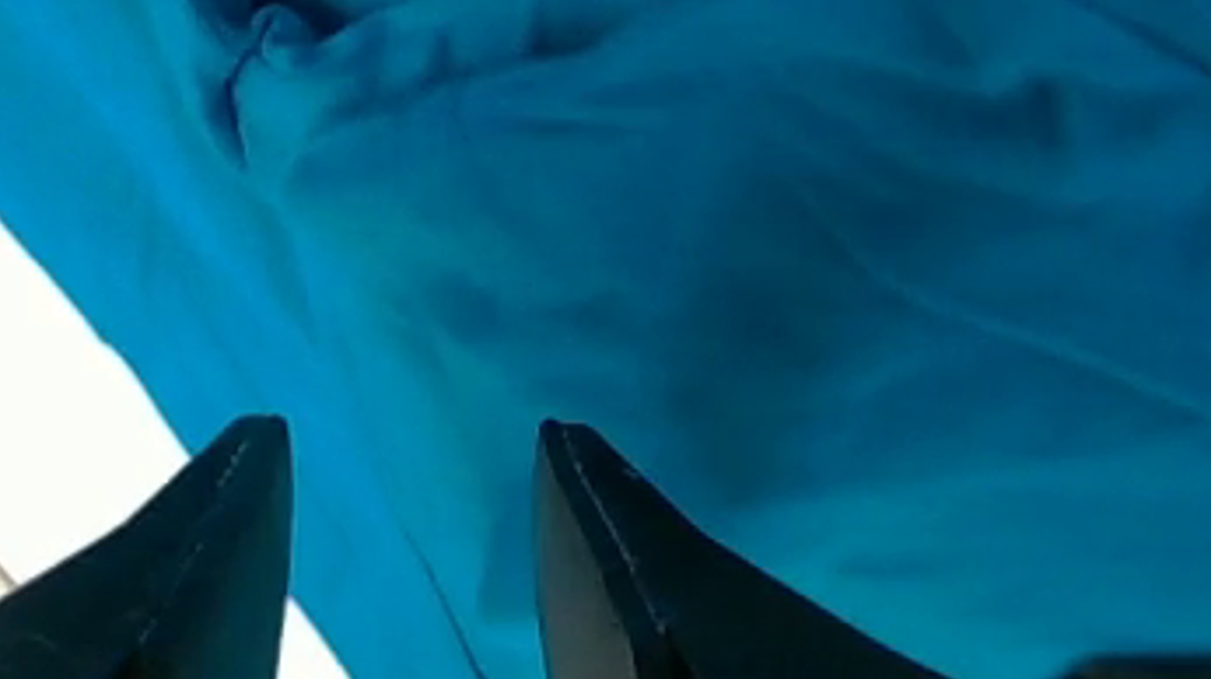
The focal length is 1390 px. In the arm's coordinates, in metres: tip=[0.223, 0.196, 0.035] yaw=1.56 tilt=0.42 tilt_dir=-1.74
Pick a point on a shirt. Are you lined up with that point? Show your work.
Shirt: at (771, 15)
Where the gripper would land: (477, 320)
Error right in the picture: about 0.025 m
Error up in the picture: about 0.047 m
Picture right, in the arm's axes = (cos(yaw), sin(yaw)) = (cos(1.56), sin(1.56)) = (0.011, 1.000)
Picture up, in the arm's axes = (-sin(yaw), cos(yaw)) = (-1.000, 0.011)
Move = error right * picture right + error up * picture up = 0.025 * (0.011, 1.000) + 0.047 * (-1.000, 0.011) = (-0.047, 0.026) m
New position = tip + move = (0.223, 0.196) + (-0.047, 0.026) = (0.176, 0.222) m
Length of the move = sqrt((-0.047)^2 + 0.026^2) = 0.054 m
Lined up (within 0.02 m)? 0.054 >= 0.02, so no
